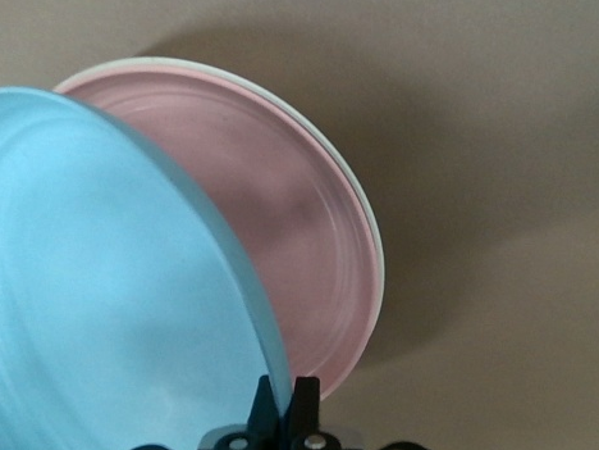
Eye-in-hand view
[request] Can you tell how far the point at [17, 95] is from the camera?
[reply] 15.9 centimeters
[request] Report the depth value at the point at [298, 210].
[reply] 22.3 centimeters
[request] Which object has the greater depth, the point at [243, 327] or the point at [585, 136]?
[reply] the point at [585, 136]
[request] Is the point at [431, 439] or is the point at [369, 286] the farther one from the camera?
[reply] the point at [431, 439]
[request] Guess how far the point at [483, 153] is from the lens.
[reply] 21.6 centimeters
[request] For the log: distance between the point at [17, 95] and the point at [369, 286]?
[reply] 15.2 centimeters
